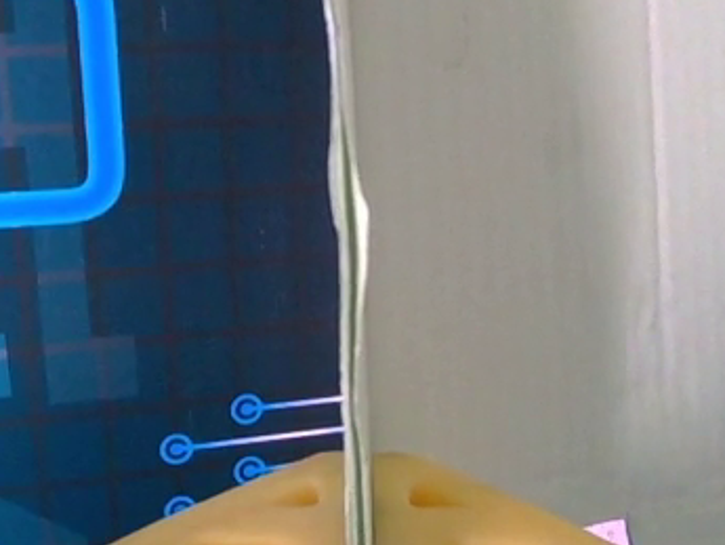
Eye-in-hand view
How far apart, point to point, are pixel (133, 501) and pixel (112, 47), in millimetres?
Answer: 242 millimetres
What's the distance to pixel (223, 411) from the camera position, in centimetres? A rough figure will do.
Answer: 45 centimetres
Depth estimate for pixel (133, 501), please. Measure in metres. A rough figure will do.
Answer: 0.45 metres
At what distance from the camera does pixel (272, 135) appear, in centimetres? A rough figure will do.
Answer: 42 centimetres
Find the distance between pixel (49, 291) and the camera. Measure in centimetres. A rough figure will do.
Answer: 41 centimetres
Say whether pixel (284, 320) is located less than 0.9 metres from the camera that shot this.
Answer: yes
